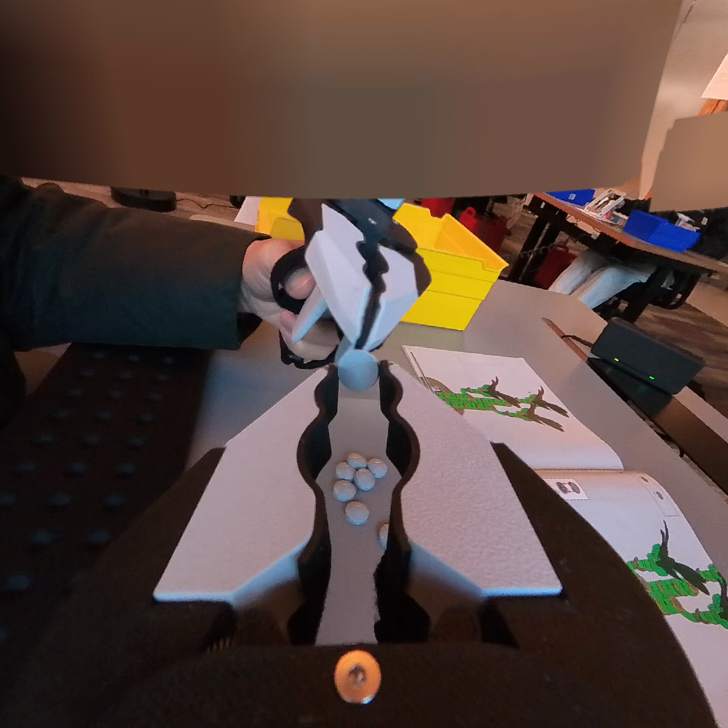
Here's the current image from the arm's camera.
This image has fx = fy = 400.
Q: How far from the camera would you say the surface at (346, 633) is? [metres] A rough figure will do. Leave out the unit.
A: 0.19
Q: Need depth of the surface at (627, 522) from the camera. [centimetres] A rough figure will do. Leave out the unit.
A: 30
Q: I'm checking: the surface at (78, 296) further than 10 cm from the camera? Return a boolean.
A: true
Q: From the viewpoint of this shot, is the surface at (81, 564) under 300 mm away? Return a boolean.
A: true
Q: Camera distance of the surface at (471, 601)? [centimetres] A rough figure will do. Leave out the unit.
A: 6
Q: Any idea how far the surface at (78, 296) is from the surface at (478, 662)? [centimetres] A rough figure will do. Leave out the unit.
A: 34
